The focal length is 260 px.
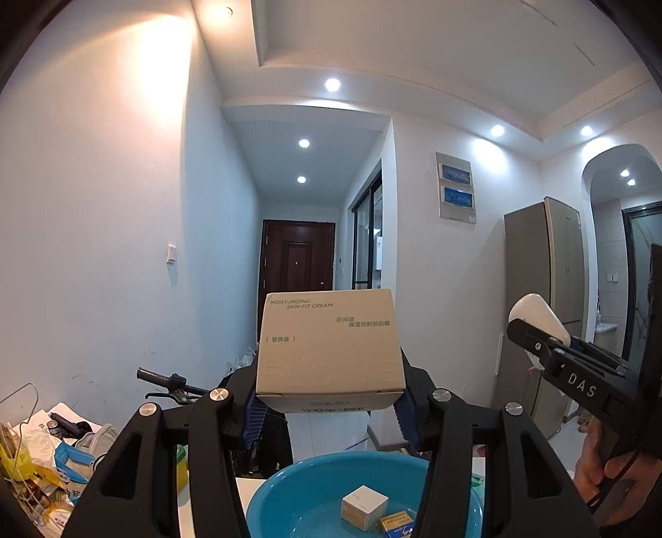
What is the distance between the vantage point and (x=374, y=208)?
2292mm

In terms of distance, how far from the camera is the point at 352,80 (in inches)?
48.80

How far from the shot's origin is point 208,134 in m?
1.30

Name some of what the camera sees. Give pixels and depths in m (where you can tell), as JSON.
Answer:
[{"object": "cream box", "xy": [329, 351], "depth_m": 0.083}, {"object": "blue basin", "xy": [285, 480], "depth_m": 0.317}, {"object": "small boxes", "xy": [364, 507]}]

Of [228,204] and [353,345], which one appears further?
[228,204]

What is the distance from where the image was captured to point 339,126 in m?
1.76

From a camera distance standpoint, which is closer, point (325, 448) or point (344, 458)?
point (344, 458)

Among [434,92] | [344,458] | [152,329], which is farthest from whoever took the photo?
[434,92]

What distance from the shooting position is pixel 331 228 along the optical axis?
4.01 meters

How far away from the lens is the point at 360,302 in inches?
3.69

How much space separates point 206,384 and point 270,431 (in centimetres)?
82.3

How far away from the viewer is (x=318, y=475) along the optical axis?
348 mm

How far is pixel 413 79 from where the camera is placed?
119.6 cm

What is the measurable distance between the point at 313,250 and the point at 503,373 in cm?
317.4

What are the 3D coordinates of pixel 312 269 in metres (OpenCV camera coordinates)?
(-0.270, -0.154, 3.976)

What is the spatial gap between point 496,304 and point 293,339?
1.91m

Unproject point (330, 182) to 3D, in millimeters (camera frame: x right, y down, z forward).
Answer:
(12, -1186, 2959)

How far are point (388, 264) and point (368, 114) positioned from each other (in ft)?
3.54
